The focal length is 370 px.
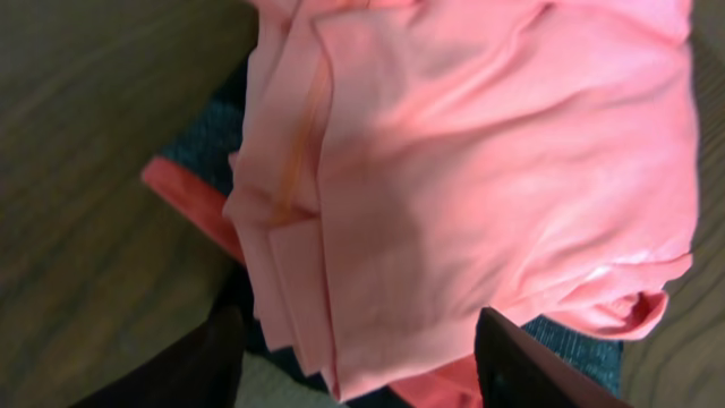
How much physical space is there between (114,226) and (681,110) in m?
0.244

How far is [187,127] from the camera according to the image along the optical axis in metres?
0.169

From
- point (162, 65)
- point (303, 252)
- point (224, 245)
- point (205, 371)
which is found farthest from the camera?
point (162, 65)

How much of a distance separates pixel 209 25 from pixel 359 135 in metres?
0.106

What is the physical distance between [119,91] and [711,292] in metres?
0.309

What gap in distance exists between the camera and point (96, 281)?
151mm

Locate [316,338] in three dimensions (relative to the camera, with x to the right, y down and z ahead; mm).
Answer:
(-15, 46, 125)

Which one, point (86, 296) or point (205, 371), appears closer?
point (205, 371)

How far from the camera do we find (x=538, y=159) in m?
0.138

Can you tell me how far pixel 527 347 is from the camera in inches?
2.87

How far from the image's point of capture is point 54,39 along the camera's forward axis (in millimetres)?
169

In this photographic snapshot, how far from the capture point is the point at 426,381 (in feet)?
0.449

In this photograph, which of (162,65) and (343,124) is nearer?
(343,124)

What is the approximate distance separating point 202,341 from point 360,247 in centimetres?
6.8

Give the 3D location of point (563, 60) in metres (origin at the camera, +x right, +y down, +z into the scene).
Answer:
(0.081, -0.056, 0.145)

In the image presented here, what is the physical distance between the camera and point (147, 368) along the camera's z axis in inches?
2.45

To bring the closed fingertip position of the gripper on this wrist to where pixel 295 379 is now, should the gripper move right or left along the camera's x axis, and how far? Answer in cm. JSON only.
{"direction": "left", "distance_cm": 2.6}

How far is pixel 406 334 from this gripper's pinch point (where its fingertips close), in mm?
37

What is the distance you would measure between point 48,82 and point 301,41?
0.390ft

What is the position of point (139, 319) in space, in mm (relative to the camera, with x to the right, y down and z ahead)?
(-90, 48, 150)

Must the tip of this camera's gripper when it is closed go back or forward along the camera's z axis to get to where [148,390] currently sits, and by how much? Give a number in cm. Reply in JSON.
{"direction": "back", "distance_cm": 3.8}

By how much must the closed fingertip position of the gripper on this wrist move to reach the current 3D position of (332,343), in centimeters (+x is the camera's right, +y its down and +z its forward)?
(-0.9, 1.3, 3.0)

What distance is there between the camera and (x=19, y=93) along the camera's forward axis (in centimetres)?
16.2

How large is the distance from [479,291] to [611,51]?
0.368 ft

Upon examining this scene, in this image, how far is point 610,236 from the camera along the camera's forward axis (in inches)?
5.34

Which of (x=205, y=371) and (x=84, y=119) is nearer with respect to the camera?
(x=205, y=371)

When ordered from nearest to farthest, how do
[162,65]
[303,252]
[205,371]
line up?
[205,371] < [303,252] < [162,65]
